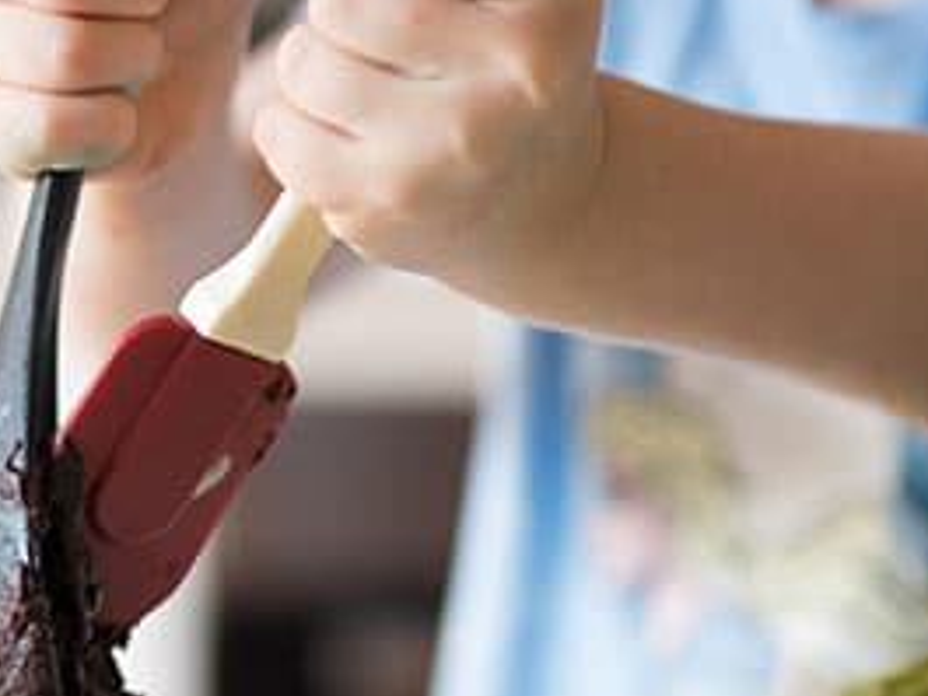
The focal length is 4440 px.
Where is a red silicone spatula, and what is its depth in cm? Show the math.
Pixel: (190, 414)
Opposite edges: (99, 620), (295, 201)
Span in pixels = √((295 − 99)² + (620 − 201)²) = 463 px
Physical span ≈ 10.9 cm
Distance from the camera = focal length × physical span / span in pixels = 4440 × 10.9 / 463 = 104.5 cm
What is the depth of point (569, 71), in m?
1.040
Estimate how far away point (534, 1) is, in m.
1.032
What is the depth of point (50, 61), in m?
1.080
